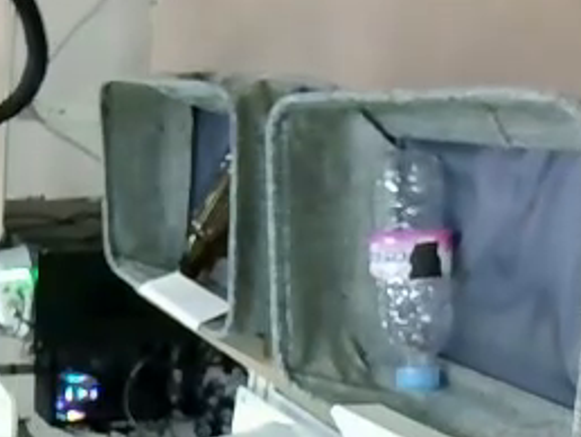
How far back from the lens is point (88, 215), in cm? Somewhere near 248.4 cm.
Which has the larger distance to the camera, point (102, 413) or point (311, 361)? Point (102, 413), I'd say.
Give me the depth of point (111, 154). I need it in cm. Somewhere near 88.5 cm.
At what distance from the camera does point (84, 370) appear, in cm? I'd say 255.6 cm.
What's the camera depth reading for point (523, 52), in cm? The depth is 54.8 cm.
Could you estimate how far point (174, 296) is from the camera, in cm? I'd estimate 80.6 cm.
